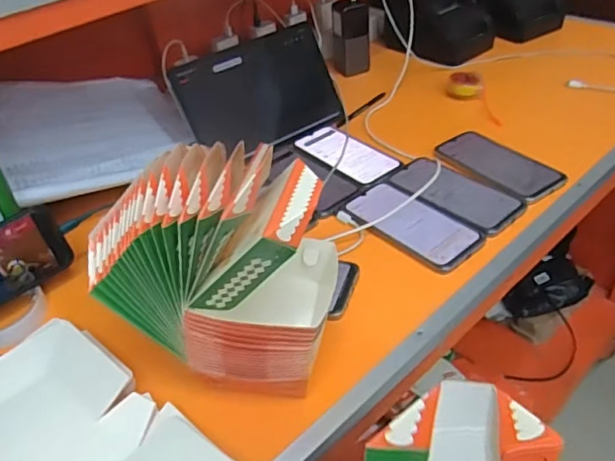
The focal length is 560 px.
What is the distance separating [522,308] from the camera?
1290mm

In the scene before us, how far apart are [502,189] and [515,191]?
0.052 feet

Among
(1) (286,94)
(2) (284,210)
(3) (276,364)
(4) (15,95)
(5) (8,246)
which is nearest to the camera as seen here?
(2) (284,210)

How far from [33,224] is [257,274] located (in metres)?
0.34

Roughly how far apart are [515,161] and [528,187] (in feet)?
0.22

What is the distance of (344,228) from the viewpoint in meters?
0.69

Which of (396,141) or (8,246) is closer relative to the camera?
(8,246)

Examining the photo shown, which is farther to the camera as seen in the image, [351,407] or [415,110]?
[415,110]

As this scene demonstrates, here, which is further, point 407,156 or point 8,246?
point 407,156

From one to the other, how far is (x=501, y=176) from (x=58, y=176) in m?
0.57

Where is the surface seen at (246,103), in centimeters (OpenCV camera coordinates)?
(-9.1, -19.0, 82.2)

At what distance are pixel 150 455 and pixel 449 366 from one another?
2.562 ft

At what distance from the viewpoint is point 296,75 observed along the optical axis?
859 mm

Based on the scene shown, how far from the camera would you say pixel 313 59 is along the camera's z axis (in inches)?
34.32

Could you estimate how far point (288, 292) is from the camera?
0.51 metres

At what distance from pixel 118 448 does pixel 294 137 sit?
525 millimetres

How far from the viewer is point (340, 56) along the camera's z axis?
1025 mm

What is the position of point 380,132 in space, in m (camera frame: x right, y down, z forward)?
(0.113, -0.151, 0.853)

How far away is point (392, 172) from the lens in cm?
75.4

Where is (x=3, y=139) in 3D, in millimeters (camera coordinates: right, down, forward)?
(-386, -116, 704)

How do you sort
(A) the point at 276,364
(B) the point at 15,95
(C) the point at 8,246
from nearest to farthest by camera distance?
(A) the point at 276,364, (C) the point at 8,246, (B) the point at 15,95

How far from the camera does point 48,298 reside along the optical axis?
63.1cm

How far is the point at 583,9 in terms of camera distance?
1.38 meters
